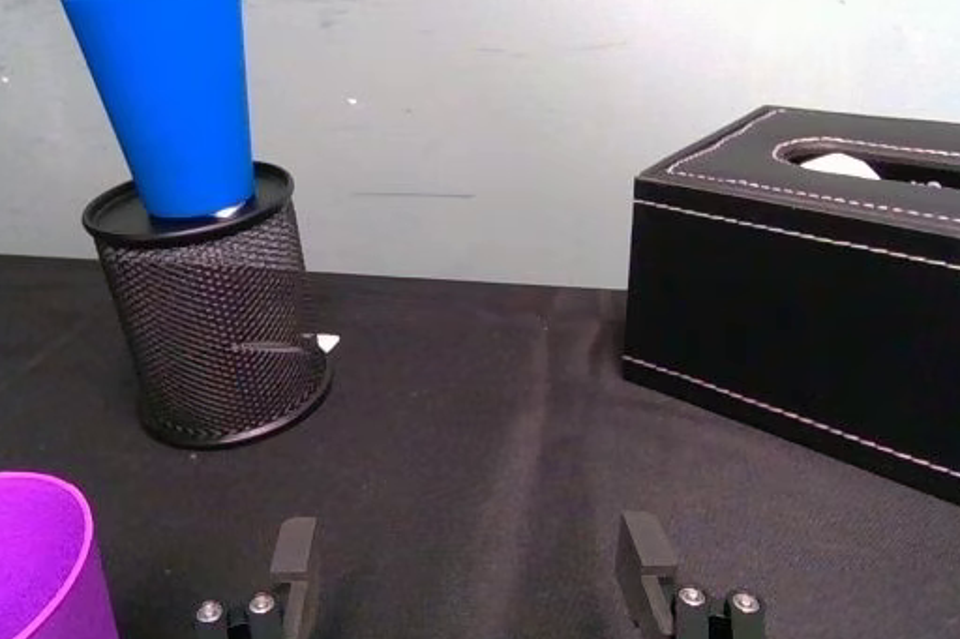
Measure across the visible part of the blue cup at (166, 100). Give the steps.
Real size ≈ 5.0 cm
Endpoints: (106, 107), (245, 92)
Size in the image = √((245 - 106)² + (107 - 92)²) = 140 px
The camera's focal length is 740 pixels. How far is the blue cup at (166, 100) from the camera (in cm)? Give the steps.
Distance = focal length · real size / size in the image = 740 · 5.0 / 140 = 26.4 cm
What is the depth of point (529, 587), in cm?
23.3
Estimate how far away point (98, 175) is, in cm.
82.2
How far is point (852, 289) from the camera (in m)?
0.245
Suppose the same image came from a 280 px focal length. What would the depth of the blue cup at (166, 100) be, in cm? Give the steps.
Distance = focal length · real size / size in the image = 280 · 5.0 / 140 = 10.0 cm
